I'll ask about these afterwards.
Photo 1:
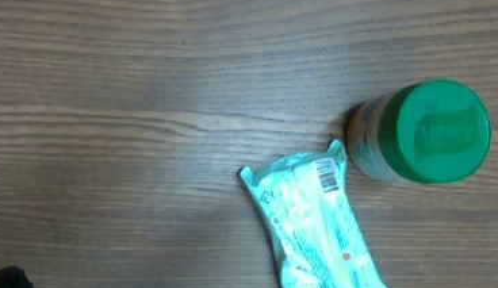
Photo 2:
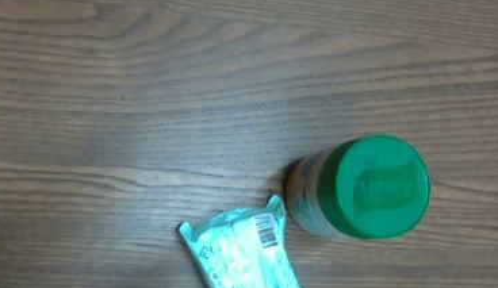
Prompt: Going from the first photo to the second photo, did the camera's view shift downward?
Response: no

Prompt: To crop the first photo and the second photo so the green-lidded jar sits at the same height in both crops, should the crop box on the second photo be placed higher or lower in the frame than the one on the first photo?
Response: lower

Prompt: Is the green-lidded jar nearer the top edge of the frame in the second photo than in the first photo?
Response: no

